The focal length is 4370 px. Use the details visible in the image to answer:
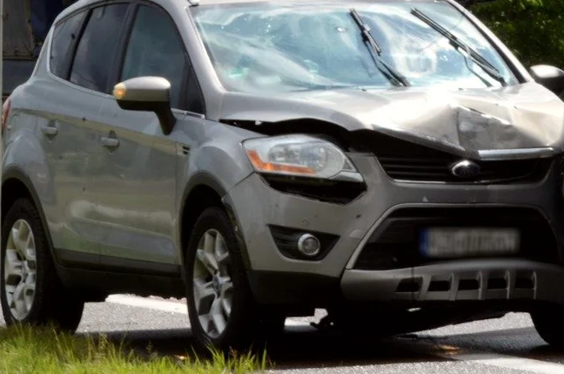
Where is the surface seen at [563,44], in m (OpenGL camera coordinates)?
(4.28, 2.16, -66.49)

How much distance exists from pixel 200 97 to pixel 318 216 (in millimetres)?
1536

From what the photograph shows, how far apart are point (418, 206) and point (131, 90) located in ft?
5.47

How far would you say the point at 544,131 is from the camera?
19.6 meters

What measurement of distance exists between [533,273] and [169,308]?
6521mm

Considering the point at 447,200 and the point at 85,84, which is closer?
the point at 447,200

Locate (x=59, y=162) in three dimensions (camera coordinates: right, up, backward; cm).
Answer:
(-113, 12, -2232)

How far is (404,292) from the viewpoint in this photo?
62.1 ft

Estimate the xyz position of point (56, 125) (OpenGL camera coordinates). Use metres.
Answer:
(-1.16, 0.32, -22.51)

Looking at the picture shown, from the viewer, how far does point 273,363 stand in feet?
63.3

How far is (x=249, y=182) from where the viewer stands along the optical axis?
62.0 ft

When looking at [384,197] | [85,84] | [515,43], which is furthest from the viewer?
[515,43]

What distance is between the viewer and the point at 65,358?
17488 millimetres

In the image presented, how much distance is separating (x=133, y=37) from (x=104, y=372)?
6.19 metres

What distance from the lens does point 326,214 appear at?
61.7 ft

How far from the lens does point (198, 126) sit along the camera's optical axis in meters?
19.9

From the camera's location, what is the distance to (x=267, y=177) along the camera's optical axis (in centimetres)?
1885

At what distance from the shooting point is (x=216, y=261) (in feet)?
63.9

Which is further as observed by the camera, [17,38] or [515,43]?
[515,43]

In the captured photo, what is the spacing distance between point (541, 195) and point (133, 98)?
1.95m

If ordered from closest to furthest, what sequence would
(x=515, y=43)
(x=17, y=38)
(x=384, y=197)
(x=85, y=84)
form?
(x=384, y=197), (x=85, y=84), (x=17, y=38), (x=515, y=43)

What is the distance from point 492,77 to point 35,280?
2.84 metres

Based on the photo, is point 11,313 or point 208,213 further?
point 11,313
